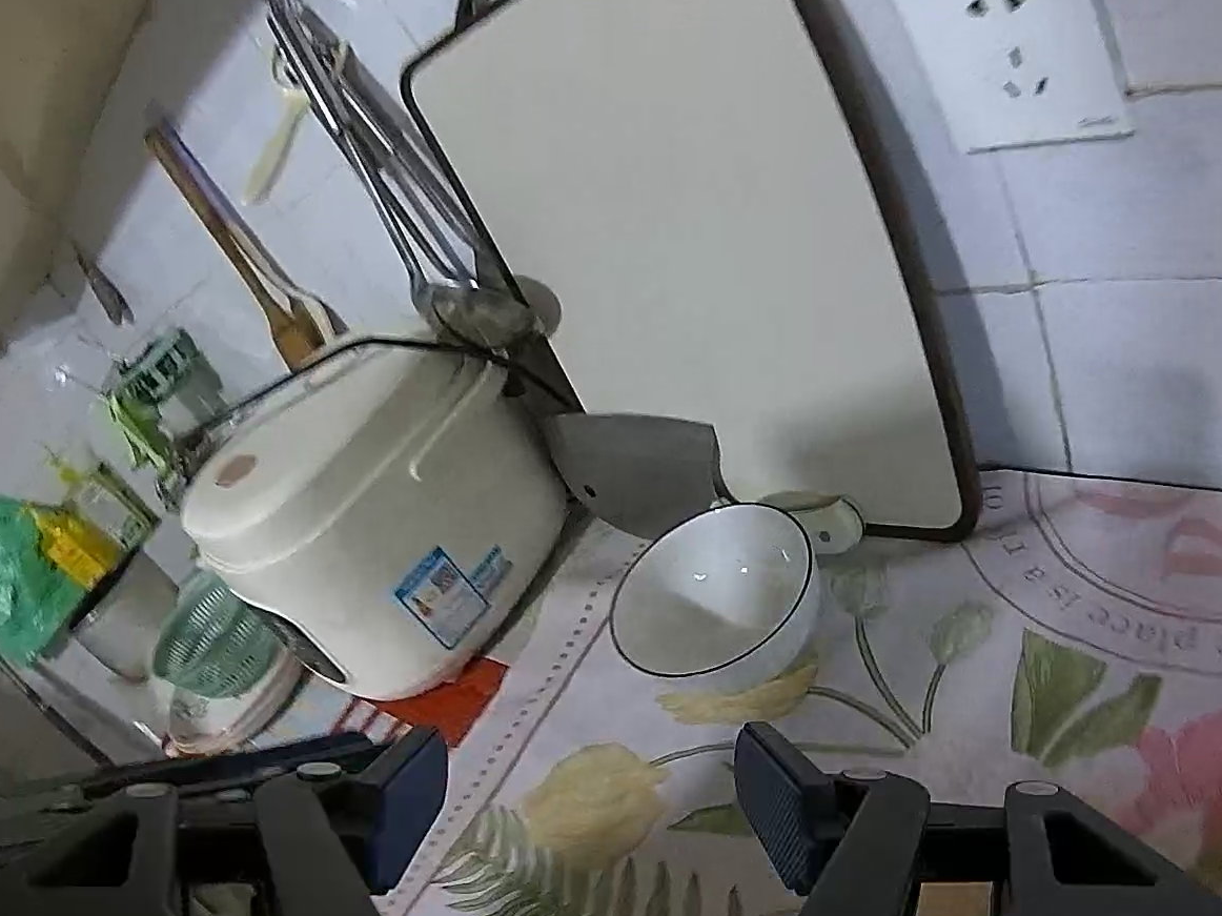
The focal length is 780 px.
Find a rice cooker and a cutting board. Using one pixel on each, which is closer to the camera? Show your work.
Rice cooker: pixel (386, 507), depth ≈ 50.1 cm
Cutting board: pixel (643, 127), depth ≈ 36.8 cm
Depths: 36.8 < 50.1
Answer: cutting board
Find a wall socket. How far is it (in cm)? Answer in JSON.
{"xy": [1005, 27], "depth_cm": 24.2}
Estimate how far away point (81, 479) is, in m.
1.55
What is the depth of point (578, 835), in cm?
42.3
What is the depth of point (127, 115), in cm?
64.2
